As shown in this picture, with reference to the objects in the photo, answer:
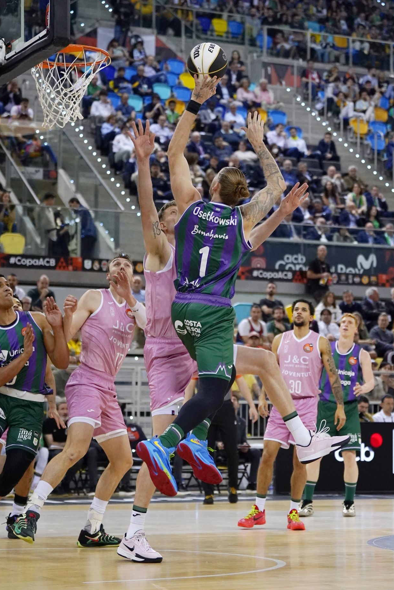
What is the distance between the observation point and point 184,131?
5.85 meters

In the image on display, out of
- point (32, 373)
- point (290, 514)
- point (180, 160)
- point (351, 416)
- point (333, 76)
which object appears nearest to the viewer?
point (180, 160)

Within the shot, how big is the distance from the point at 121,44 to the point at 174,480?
2078 cm

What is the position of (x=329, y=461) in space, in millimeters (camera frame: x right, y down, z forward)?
(2136, 2692, 14426)

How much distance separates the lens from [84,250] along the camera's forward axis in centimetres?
1764

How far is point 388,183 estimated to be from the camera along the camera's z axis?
85.0 feet

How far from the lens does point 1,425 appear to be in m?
7.44

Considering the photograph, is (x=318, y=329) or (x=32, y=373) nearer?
(x=32, y=373)

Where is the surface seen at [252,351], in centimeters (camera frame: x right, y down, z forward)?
(42, 42, 668)

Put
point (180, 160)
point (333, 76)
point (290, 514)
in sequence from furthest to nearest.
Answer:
point (333, 76) > point (290, 514) > point (180, 160)

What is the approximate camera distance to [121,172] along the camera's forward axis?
2012 centimetres

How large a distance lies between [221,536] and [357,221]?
585 inches

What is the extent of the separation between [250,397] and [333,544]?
192 inches

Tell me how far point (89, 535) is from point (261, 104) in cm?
2015

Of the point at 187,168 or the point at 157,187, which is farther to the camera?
the point at 157,187

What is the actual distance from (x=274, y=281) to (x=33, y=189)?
5700 millimetres

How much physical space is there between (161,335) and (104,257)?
11150 mm

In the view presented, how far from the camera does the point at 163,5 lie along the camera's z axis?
26.2 metres

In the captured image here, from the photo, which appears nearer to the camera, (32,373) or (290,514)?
(32,373)

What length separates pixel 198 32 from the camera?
2674 centimetres

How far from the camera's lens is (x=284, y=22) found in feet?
98.2

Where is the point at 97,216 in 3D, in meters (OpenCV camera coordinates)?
(-1.96, -1.56, 17.59)

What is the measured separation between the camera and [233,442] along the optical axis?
12698mm
